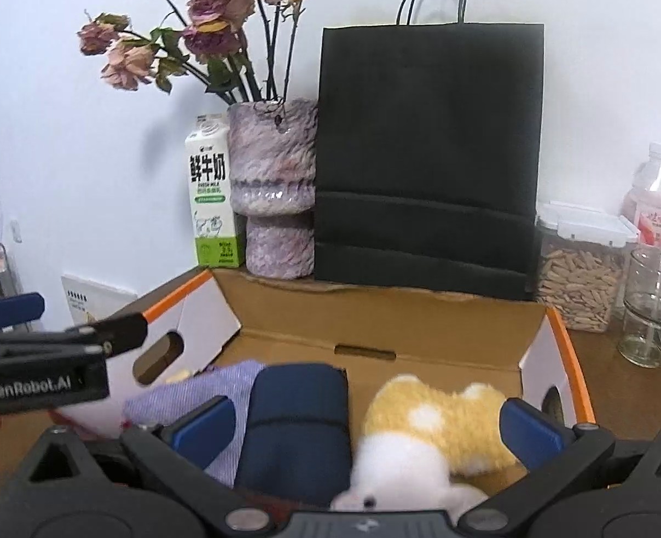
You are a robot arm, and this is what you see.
Of the surface at (163, 109) and the surface at (641, 198), the camera is closer to the surface at (641, 198).
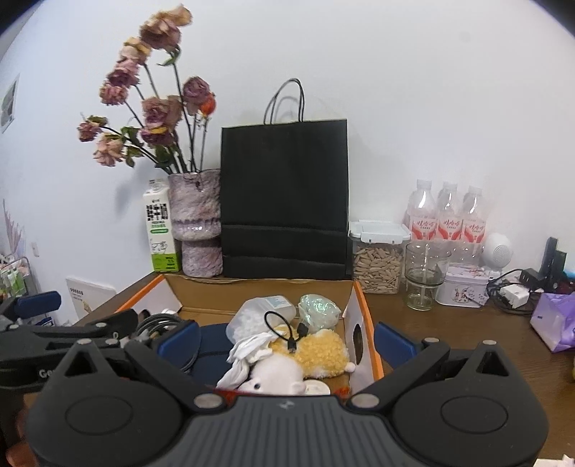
Of the surface at (303, 313) and the surface at (192, 243), the camera is closer to the surface at (303, 313).
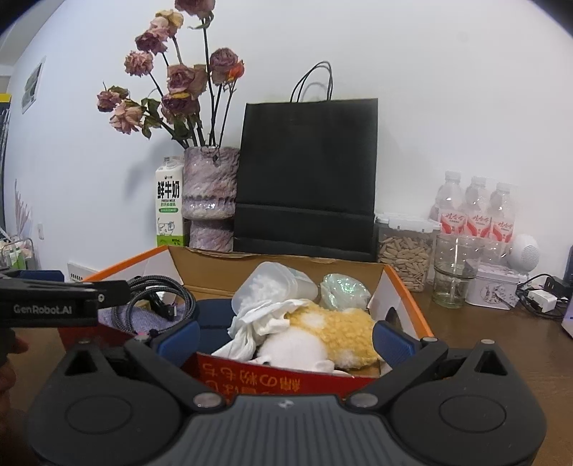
Of the surface at (316, 262) and the surface at (173, 166), the camera is closer to the surface at (316, 262).
